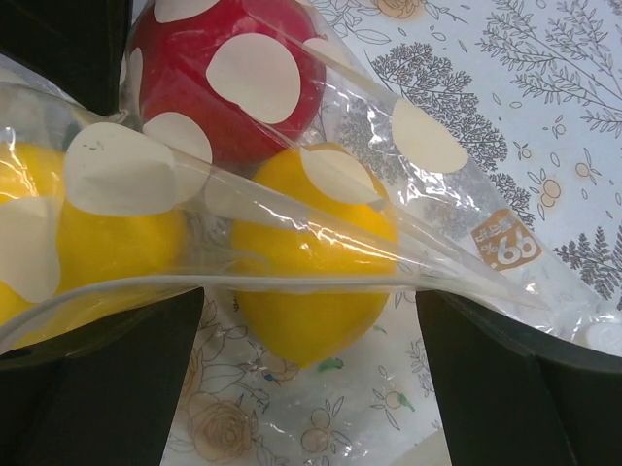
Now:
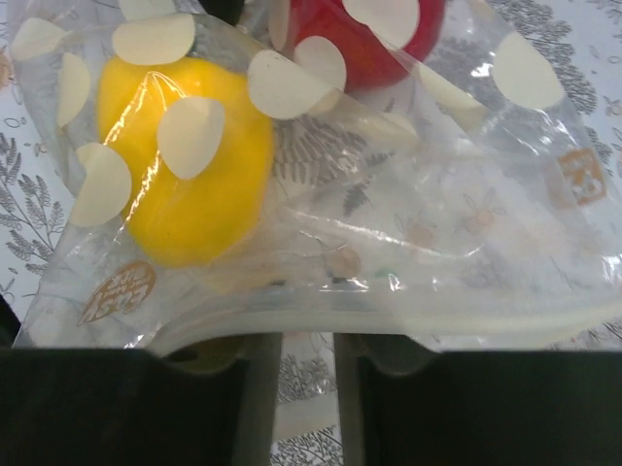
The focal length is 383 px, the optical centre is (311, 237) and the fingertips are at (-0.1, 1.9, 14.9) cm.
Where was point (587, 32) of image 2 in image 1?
[486, 80]
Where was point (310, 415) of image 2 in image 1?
out of view
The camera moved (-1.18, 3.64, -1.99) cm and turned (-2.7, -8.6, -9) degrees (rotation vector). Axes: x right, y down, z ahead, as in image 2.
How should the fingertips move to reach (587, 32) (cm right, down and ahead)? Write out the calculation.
Match in image 1: (486, 80)
Lens distortion: small
Without the rotation = (486, 80) rotated by (2.7, 8.6, 9) degrees = (593, 81)
Shift in y = 81 − 32 = 49 px
Pixels from centre = 81 − 237 = -156 px
Depth = (focal length × move down − pixels from centre × move ahead) ÷ shift = (383 × 3.64 − (-156) × (-1.99)) ÷ 49 = (1394.12 − 310.44) ÷ 49 = 1083.68 ÷ 49 = 22.1 cm
Right of the camera ≈ 16.2 cm
Down from the camera ≈ -12.0 cm
Offset = (right, down, depth) − fingertips = (16.2, -12.0, 22.1) − (-0.1, 1.9, 14.9) = (16.3, -13.9, 7.2) cm
Between the fingers? no
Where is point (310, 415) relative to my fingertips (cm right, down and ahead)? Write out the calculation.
Match in image 1: out of view, so can't triangulate
Depth by eye ≈ 19.5 cm
Right of the camera = (x − centre x) × depth ÷ focal length = (310 − 311) × 19.5 ÷ 383 = -0.1 cm
Down from the camera = (y − centre y) × depth ÷ focal length = (415 − 237) × 19.5 ÷ 383 = 9.1 cm
Offset = (right, down, depth) − fingertips = (-0.1, 9.1, 19.5) − (-0.1, 1.9, 14.9) = (0.0, 7.2, 4.6) cm
Between the fingers? no
